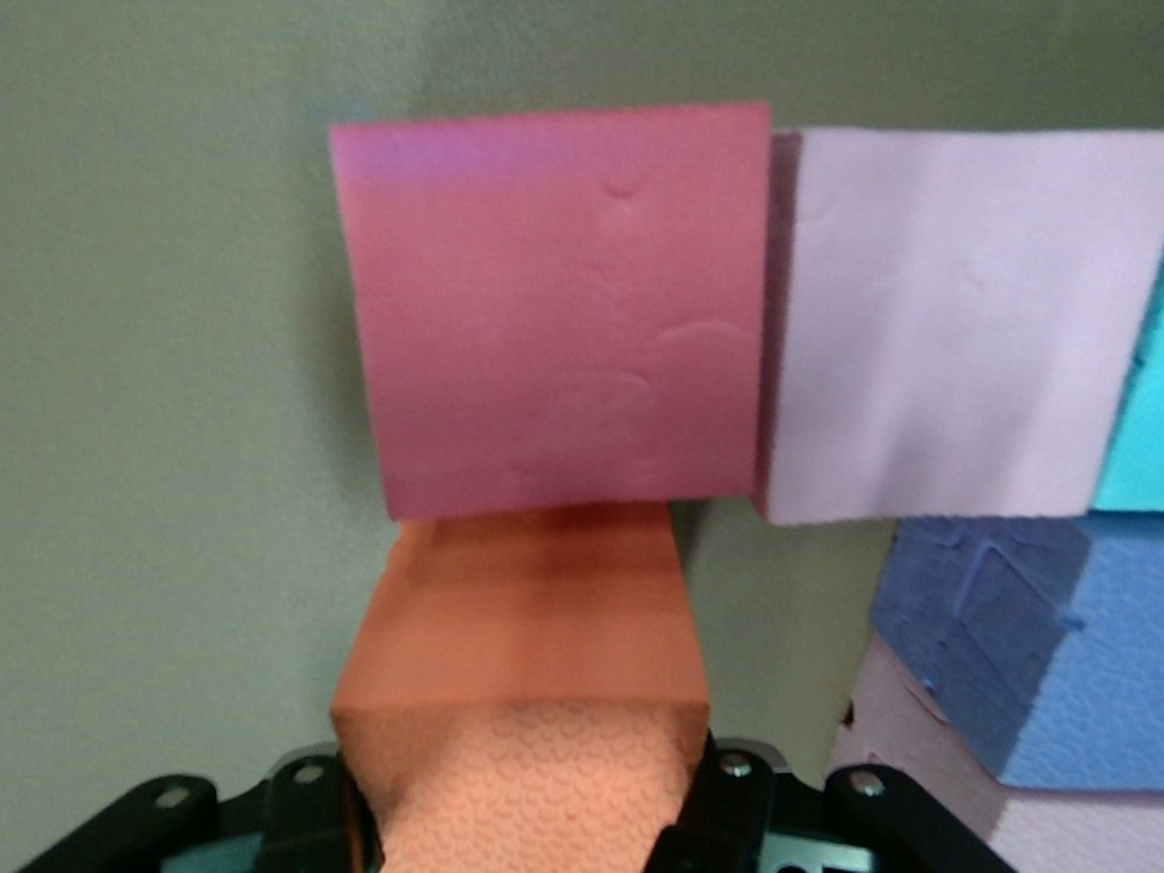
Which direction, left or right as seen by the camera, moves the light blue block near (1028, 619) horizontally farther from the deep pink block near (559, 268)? right
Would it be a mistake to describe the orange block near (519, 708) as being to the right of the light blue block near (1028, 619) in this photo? yes
